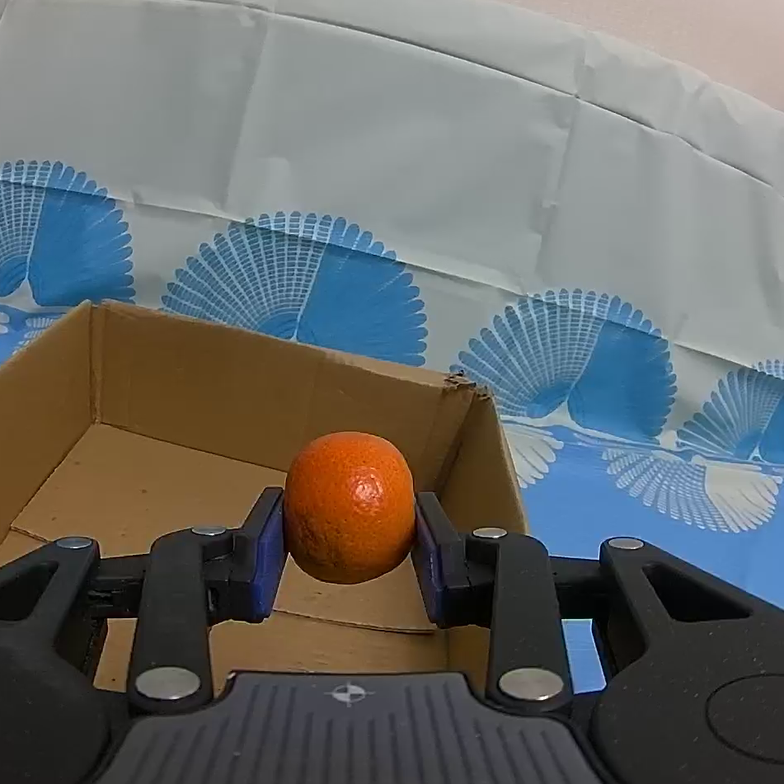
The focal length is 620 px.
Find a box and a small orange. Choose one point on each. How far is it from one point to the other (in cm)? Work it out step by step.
Box: pixel (134, 426), depth ≈ 44.4 cm
Small orange: pixel (349, 508), depth ≈ 12.4 cm
Gap in the image plane ≈ 16.3 cm
Depth gap = 44.4 - 12.4 = 32.0 cm
Straight-line distance = sqrt(gap in the image plane^2 + depth gap^2) = sqrt(16.3^2 + 32.0^2) = 35.9 cm
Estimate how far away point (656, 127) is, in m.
0.58
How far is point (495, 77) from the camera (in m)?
0.57
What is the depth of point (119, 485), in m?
0.39
